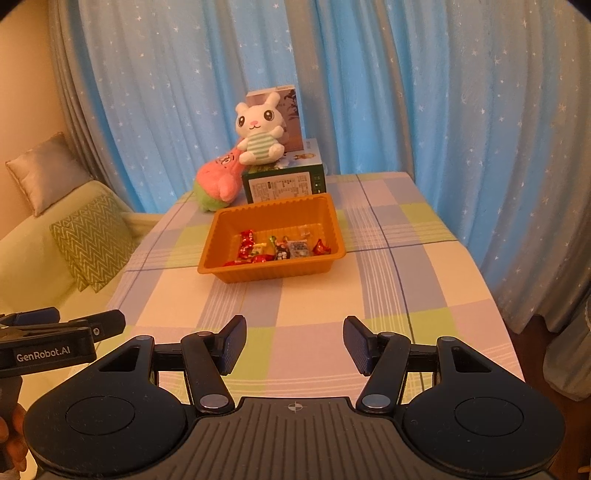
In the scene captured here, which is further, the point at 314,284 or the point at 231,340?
the point at 314,284

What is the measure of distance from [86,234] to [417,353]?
142.4cm

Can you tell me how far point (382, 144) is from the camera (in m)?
0.864

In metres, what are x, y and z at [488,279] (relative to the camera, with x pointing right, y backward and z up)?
(0.902, -1.060, -0.109)

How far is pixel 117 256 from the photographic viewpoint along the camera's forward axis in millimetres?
1197

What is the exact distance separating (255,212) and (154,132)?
0.879 meters

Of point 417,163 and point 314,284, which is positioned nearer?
point 314,284

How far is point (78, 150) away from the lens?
1187 mm

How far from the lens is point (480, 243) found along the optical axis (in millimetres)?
958

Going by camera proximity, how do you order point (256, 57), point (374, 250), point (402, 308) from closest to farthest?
1. point (402, 308)
2. point (374, 250)
3. point (256, 57)

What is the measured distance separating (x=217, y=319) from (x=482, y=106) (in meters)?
0.917

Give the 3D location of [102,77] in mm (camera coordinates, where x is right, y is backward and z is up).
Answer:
(-970, -917, 900)

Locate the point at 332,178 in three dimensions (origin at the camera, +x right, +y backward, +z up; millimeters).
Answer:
(117, -846, 243)

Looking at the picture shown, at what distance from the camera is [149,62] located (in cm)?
84.4

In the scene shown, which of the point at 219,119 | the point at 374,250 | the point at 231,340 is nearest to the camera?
the point at 231,340

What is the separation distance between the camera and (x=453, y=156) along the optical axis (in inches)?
30.92

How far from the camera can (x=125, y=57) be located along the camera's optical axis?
0.842 metres

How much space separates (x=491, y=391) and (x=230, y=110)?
1.105 meters

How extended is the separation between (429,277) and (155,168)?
1328 mm

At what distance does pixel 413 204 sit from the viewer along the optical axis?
0.662m

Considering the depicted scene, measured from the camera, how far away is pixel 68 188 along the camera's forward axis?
1104 millimetres

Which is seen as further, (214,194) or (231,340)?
(214,194)

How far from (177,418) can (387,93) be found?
2.989ft
